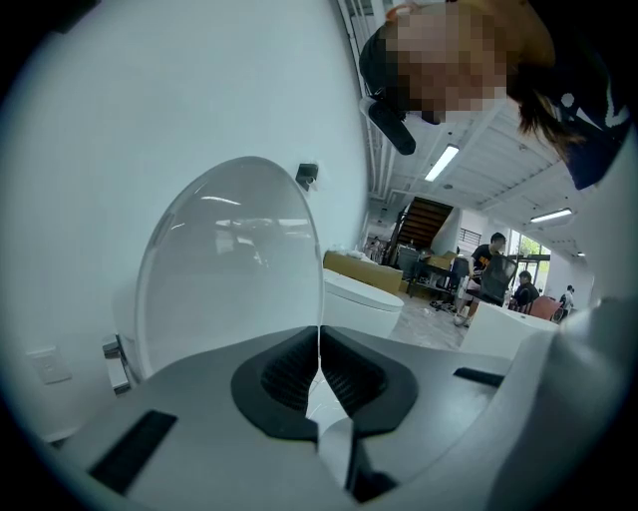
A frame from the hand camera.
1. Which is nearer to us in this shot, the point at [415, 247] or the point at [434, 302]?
point at [434, 302]
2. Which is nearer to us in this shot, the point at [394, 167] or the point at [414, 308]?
point at [414, 308]
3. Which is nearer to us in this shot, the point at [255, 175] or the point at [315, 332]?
point at [315, 332]
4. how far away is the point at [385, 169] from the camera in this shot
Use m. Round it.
3.0
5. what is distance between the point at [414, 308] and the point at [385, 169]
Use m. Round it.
3.0
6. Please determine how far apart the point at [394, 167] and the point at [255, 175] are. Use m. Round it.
4.2
